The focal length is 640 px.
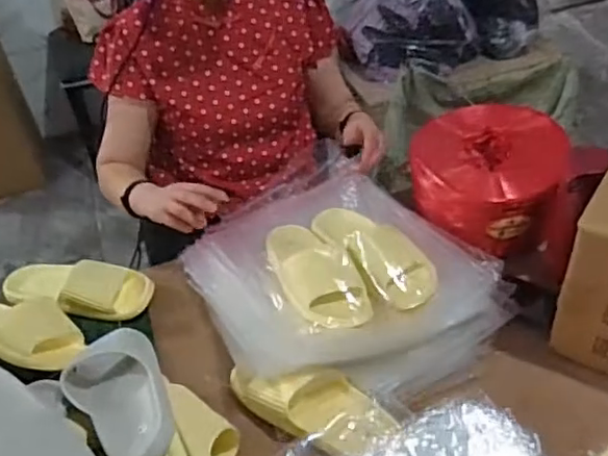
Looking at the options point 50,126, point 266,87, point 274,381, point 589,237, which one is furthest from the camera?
point 50,126

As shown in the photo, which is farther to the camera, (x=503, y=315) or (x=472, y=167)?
(x=472, y=167)

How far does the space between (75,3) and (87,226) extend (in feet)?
2.240

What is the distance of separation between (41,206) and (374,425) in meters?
1.785

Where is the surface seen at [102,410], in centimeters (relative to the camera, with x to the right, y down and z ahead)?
(-25.1, 23.0, 79.7)

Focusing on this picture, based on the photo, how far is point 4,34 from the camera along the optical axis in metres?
2.221

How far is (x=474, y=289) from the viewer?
0.893 metres

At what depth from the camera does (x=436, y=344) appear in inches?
34.20

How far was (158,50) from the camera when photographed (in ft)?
3.666

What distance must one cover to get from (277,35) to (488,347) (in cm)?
64.9

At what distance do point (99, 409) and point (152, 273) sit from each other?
0.280 m

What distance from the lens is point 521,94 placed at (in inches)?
56.23

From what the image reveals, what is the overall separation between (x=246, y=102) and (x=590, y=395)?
2.388 ft

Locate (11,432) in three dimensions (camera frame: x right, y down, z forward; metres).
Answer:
(-0.291, 0.205, 0.637)

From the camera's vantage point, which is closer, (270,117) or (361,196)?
(361,196)

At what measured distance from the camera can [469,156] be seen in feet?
3.413

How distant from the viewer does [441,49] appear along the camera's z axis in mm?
2299

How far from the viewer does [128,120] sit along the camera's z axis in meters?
1.155

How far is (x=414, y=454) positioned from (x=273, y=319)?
257 mm

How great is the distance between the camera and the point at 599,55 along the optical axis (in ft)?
7.711

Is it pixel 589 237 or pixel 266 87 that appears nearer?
pixel 589 237

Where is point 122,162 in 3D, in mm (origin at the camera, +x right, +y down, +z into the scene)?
(-324, -114, 1177)

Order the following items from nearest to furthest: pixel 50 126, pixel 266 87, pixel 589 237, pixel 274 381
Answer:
pixel 589 237
pixel 274 381
pixel 266 87
pixel 50 126
